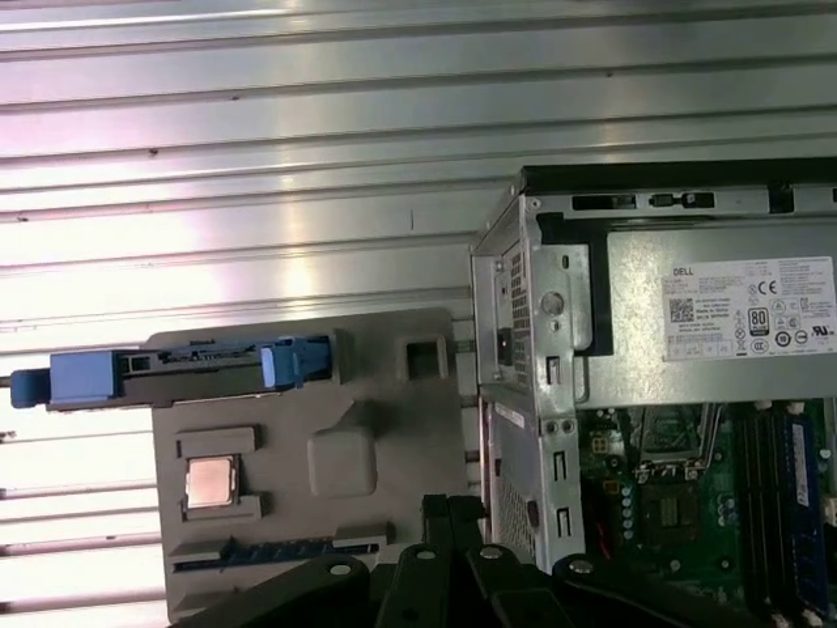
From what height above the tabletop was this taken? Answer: 38.0 cm
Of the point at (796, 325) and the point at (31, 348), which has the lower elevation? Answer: the point at (31, 348)
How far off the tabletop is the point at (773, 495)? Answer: 2.4 cm
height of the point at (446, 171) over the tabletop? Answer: 0.0 cm
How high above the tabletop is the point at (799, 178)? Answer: 17.1 cm
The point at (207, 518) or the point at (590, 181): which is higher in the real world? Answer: the point at (590, 181)
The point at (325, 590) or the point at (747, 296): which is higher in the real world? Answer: the point at (325, 590)
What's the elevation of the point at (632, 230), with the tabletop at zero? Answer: 16.2 cm
